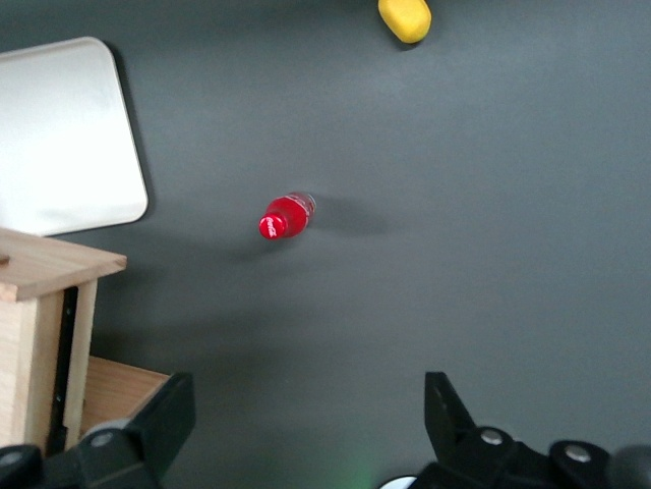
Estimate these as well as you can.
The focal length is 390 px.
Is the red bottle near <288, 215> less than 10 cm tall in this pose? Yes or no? no
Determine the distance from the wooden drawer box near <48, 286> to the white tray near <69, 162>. approximately 33.8 cm
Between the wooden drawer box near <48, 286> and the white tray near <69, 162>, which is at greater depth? the white tray
